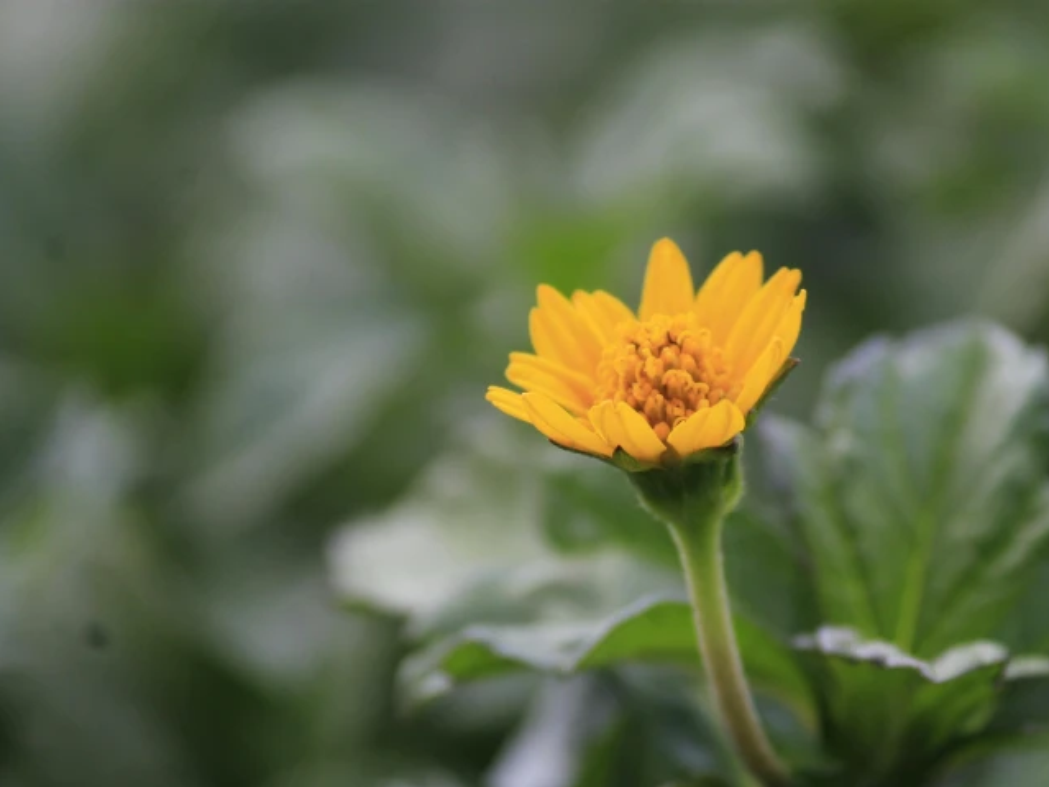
Tell me the distance from the viewpoint to the flower center. Answer in cm. 13 centimetres.
Say the depth of the green sepal seen at (693,485). Answer in cm. 12 centimetres.
Quick check: how far is the green leaf seen at (608,649) from the yellow petal seen at (762,319)? Answer in cm. 3 centimetres.
Find the depth of the green stem. Answer in cm. 13 centimetres.
Next, the distance between pixel (833,449) and the green stem seen at (731,662). Answer in cm. 3 centimetres.
In this image, is the yellow petal seen at (762,319) over 5.7 centimetres away from the camera? (Y/N) Y.
From the camera, how far is pixel (1003,386)? Answer in cm. 15 centimetres.
